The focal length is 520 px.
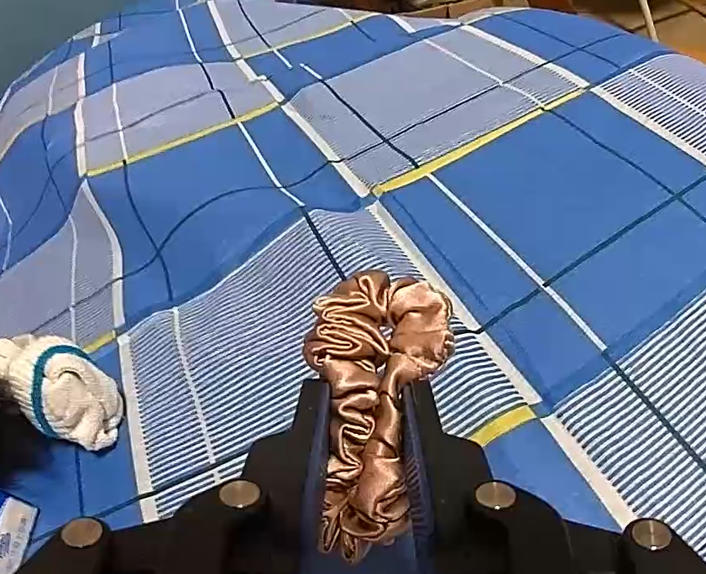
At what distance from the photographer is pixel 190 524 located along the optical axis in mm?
71

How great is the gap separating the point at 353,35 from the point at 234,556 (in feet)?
1.658

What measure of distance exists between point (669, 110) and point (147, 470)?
14.68 inches

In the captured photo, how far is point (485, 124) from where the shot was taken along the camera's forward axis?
31.5 cm

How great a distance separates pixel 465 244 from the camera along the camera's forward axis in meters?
0.258

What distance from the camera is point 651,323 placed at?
0.650 feet

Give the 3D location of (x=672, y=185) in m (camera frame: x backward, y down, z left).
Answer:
(-0.240, -0.053, -0.175)

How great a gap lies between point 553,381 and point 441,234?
0.102m

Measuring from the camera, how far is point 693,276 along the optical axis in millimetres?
204

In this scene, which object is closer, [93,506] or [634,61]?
[93,506]

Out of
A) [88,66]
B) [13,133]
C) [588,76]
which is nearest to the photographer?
[588,76]

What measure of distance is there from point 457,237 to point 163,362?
0.171 meters

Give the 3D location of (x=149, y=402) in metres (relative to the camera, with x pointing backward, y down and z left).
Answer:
(-0.254, 0.062, 0.107)

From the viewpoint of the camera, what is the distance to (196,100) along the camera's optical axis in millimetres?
420

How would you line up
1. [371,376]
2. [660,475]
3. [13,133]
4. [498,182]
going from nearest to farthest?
[371,376] < [660,475] < [498,182] < [13,133]

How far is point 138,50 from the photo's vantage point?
51.5cm

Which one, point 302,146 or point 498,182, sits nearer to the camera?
point 498,182

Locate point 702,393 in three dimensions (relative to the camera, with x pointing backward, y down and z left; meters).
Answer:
(-0.171, 0.045, -0.140)

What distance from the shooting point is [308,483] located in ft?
0.283

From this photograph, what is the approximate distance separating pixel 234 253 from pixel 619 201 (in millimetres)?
218

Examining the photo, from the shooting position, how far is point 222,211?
31.5 centimetres

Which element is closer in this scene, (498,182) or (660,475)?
(660,475)

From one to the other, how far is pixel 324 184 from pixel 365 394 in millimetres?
218
